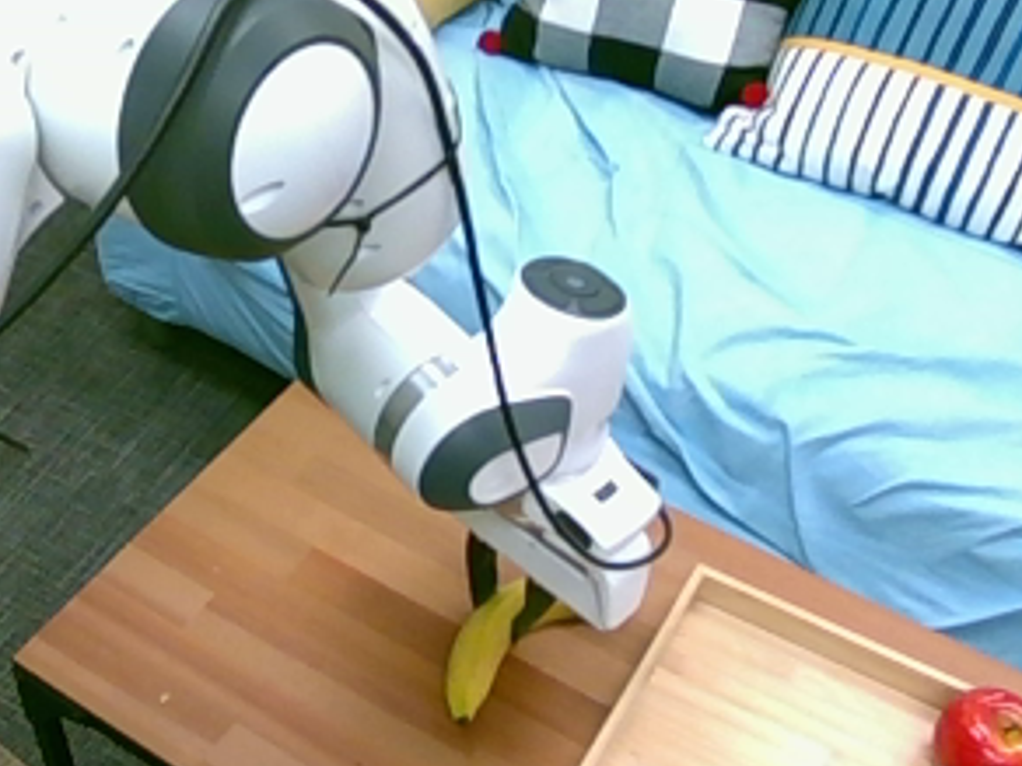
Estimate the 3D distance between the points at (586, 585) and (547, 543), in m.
0.040
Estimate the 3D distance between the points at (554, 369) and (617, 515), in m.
0.141
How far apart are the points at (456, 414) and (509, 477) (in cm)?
5.2
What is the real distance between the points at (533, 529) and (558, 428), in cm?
16.9
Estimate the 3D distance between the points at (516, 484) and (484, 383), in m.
0.068
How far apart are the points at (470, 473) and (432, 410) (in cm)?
4.5
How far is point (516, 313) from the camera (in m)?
0.866
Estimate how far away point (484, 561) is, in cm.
109.7
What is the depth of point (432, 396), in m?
0.856
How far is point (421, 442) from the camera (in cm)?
85.6
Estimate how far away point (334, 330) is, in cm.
87.7
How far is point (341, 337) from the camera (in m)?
0.887
